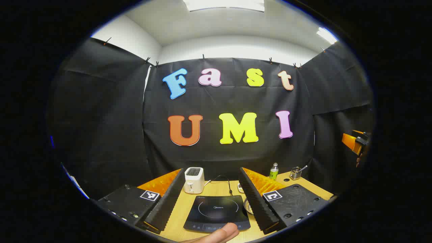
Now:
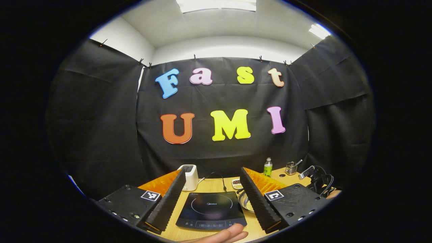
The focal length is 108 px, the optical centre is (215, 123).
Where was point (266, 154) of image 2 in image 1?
[272, 158]
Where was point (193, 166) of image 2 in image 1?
[200, 169]
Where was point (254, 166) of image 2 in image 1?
[258, 168]
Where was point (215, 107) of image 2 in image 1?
[224, 109]
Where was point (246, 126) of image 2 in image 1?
[255, 129]
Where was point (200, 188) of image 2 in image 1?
[206, 191]
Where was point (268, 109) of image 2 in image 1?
[276, 113]
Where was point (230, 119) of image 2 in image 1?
[238, 122]
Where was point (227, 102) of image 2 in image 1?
[236, 104]
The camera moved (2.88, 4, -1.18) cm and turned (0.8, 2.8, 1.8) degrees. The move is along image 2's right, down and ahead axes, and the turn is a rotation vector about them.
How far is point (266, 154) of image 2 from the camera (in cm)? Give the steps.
Same point in image 1: (272, 158)
Lens distortion: too large to triangulate
Depth ≈ 87.6 cm
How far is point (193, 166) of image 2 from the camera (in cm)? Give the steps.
Same point in image 1: (200, 169)
Lens distortion: too large to triangulate
Depth ≈ 71.8 cm
